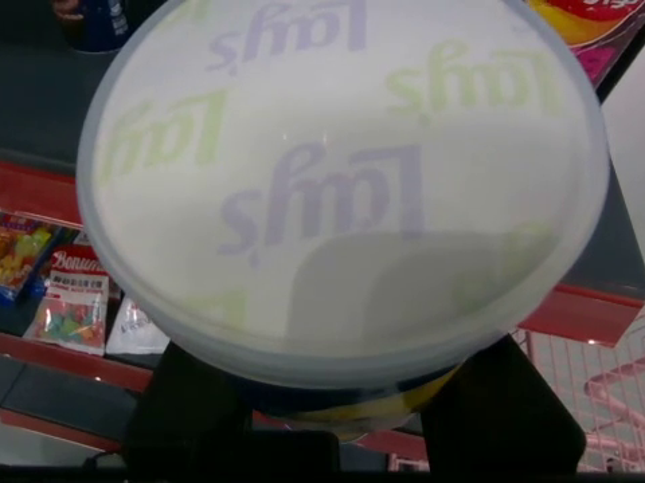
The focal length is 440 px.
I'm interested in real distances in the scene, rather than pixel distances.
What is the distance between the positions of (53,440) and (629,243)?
1.121 metres

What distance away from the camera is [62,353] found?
64.1cm

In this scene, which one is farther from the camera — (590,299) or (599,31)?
(590,299)

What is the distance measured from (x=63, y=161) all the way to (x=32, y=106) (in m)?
0.077

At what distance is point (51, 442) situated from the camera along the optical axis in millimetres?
946

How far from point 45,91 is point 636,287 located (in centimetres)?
46.5

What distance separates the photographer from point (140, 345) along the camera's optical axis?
64.0 centimetres

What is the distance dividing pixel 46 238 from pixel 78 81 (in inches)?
17.17

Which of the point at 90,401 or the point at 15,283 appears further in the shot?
the point at 90,401

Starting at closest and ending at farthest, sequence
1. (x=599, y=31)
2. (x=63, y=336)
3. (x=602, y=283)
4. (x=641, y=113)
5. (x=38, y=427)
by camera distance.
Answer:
(x=599, y=31) < (x=602, y=283) < (x=63, y=336) < (x=38, y=427) < (x=641, y=113)

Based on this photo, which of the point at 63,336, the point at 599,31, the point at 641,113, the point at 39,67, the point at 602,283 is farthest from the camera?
the point at 641,113

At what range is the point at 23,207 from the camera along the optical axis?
0.315 m

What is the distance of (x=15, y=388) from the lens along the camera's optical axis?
0.944 m

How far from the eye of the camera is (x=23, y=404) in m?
0.930

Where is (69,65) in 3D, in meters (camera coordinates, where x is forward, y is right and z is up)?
(0.386, -0.230, 0.160)

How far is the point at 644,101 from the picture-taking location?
2.105 metres

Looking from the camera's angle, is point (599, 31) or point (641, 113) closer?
point (599, 31)

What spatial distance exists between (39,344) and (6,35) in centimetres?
44.1

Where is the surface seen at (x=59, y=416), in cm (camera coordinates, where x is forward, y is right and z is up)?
(92.5, -57.4, -38.4)

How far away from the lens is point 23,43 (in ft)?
1.313

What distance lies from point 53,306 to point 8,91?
15.75 inches

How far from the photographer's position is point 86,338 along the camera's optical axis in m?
0.639

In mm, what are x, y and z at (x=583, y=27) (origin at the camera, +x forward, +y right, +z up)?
(183, 102, 85)
